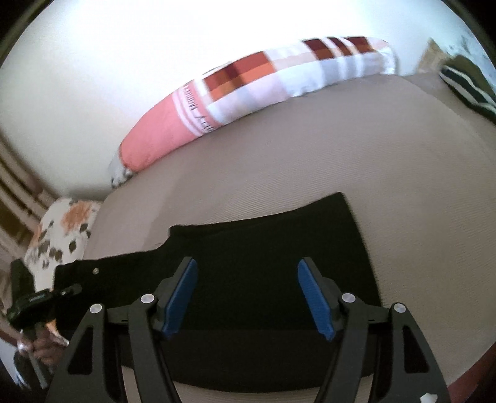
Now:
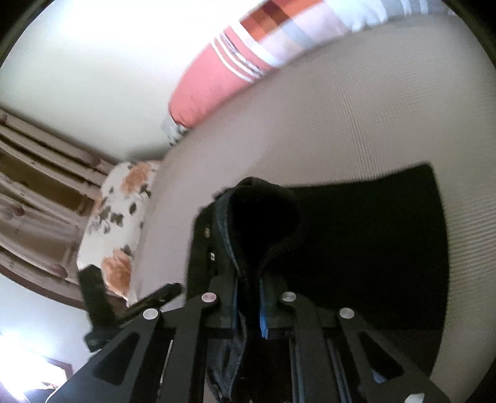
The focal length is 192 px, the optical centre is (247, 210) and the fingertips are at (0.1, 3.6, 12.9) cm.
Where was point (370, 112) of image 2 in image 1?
[298, 164]
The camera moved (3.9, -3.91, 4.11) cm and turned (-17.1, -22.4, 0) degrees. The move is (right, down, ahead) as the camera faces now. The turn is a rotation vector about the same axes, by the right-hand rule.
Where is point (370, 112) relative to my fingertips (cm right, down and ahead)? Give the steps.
Same point in image 1: (298, 164)
Lens distortion: too large to triangulate
Depth by eye ≈ 16.1 cm
Right of the camera ≈ 13.8 cm
Down from the camera ≈ -11.0 cm
From the fingertips = (right, down, depth) - fingertips = (13.8, -11.0, 16.1) - (0.1, 3.6, 12.9) = (13.7, -14.6, 3.2) cm
Would closing now pinch that exact spot? no
